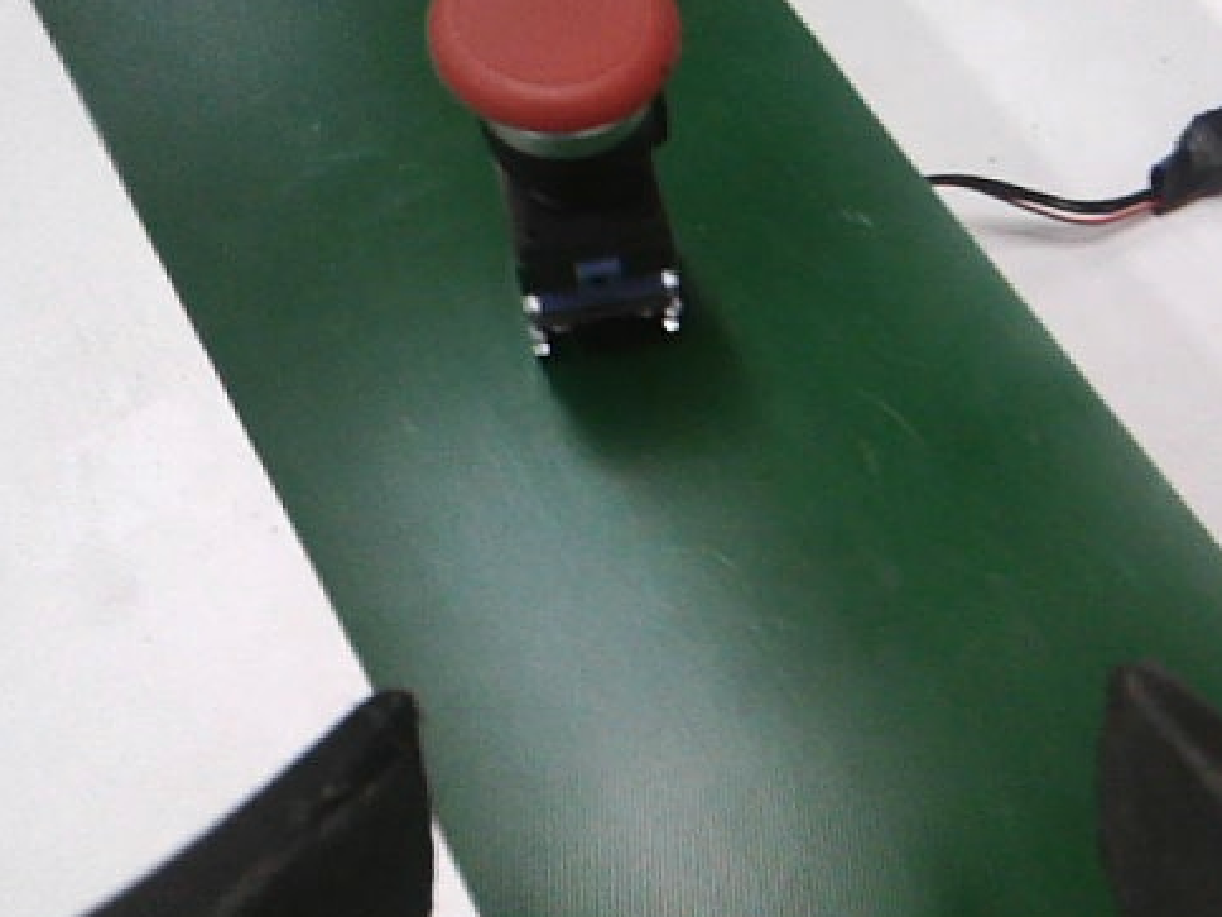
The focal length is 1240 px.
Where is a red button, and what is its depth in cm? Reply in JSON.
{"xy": [551, 23], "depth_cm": 16.7}
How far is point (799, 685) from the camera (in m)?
0.219
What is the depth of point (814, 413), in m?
0.242
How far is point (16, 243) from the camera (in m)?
0.330
